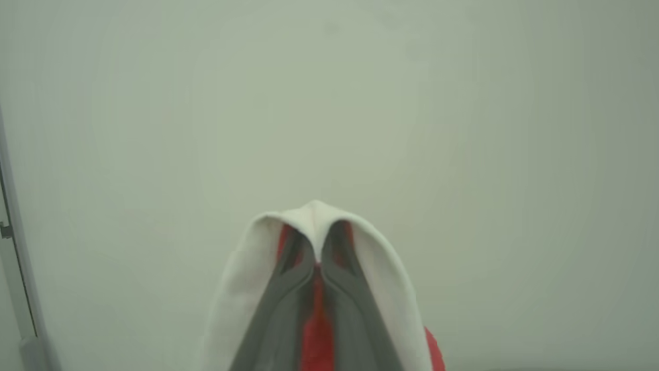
**Question:** What's the depth of the surface at x=135, y=262 in this frame?
**Answer:** 63 centimeters

**Question:** i need the depth for the surface at x=59, y=156
**Answer:** 65 centimeters

**Question:** Could you check if the surface at x=89, y=8 is closer to the camera than 100 centimeters? Reply YES or NO.
**Answer:** YES

